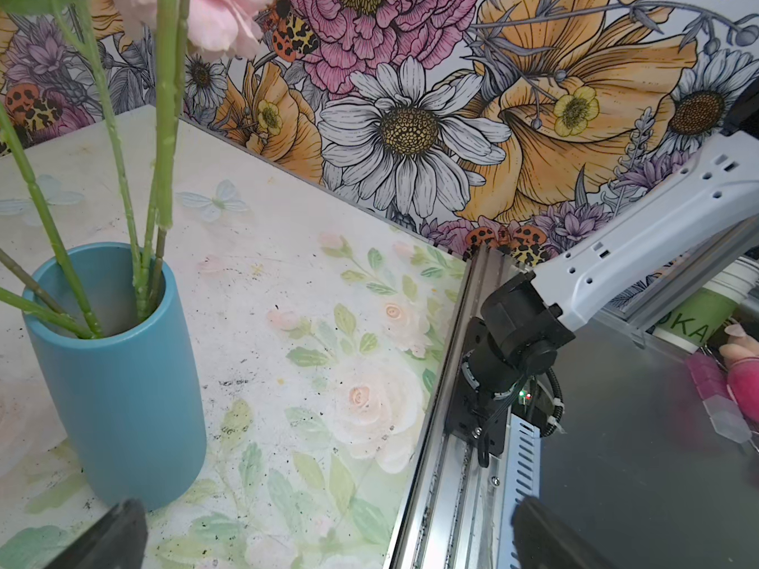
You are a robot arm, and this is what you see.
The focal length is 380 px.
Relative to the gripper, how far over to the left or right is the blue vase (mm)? 112 millimeters left
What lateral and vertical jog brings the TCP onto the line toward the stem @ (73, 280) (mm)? 142 millimeters left; 7 millimeters up
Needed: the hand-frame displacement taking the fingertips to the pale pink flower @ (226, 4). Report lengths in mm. 48 millimeters left; 126 millimeters up; 149 millimeters forward
